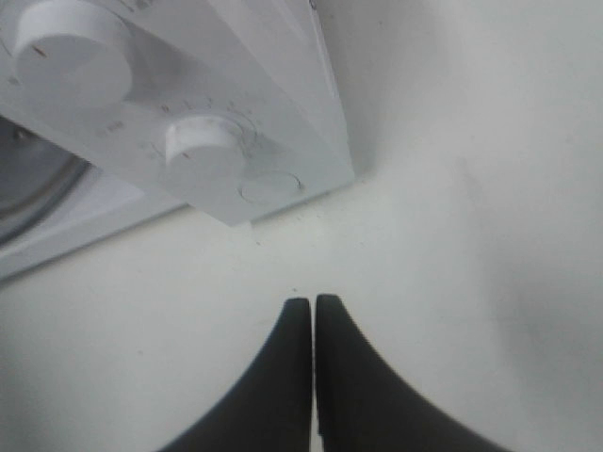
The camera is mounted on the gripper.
Euclidean point x=364, y=188–point x=28, y=47 (cm) = 20.3
less depth (point x=516, y=209 vs point x=515, y=37) = point x=516, y=209
farther from camera (point x=421, y=378 vs point x=364, y=188) = point x=364, y=188
distance from point x=515, y=37 to point x=487, y=384 (cm) = 21.5
point x=28, y=47 or point x=487, y=384 farther away = point x=487, y=384
